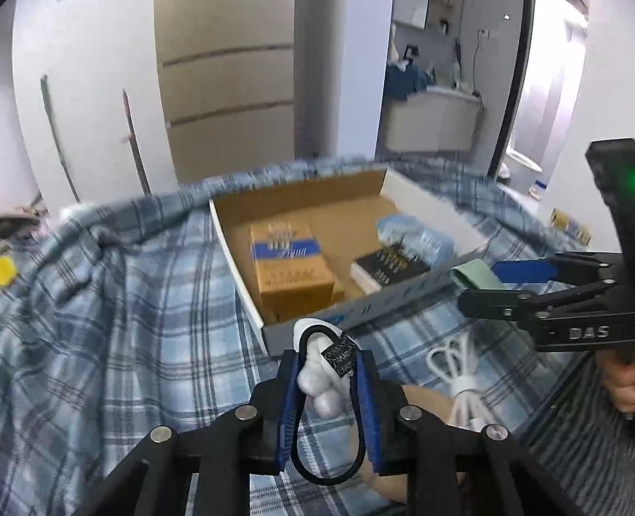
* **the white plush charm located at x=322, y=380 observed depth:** 102 mm
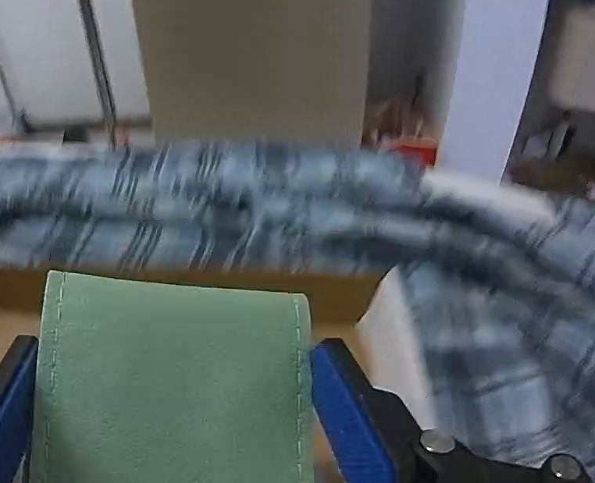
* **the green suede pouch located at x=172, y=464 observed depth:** 98 mm
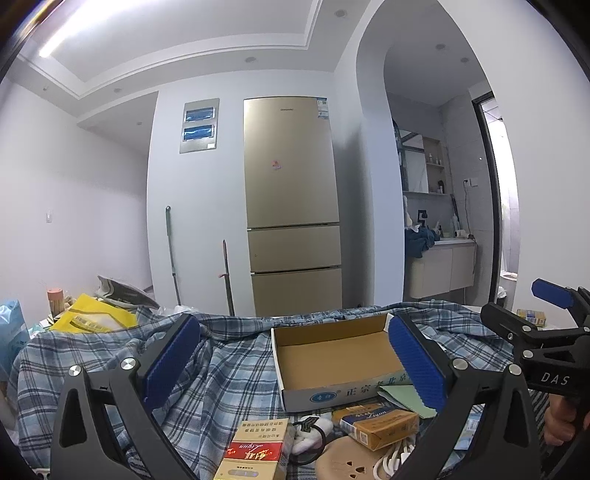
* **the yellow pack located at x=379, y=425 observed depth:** 142 mm
